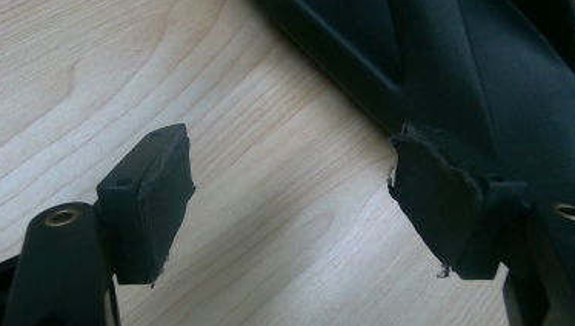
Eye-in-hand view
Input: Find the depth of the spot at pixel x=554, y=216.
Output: 0.068 meters
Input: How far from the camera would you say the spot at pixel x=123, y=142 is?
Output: 0.149 meters
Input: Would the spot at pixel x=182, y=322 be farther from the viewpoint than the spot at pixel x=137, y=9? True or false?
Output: false
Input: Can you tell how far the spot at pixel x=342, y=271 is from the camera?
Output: 0.154 meters
